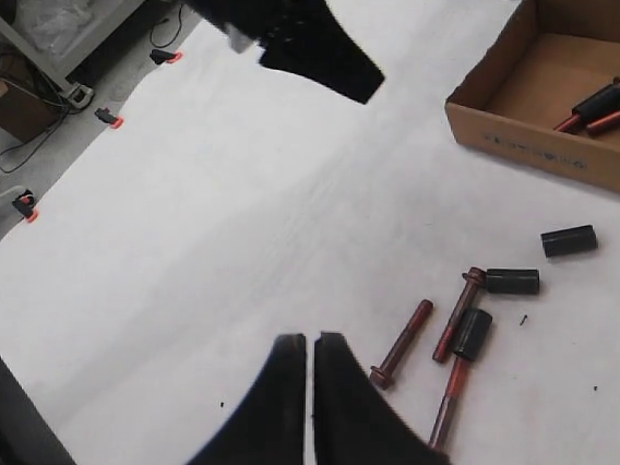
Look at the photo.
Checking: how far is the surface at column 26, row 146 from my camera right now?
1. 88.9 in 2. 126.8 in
1
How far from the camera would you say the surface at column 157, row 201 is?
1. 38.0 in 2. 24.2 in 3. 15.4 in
2
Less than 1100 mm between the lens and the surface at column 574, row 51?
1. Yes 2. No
1
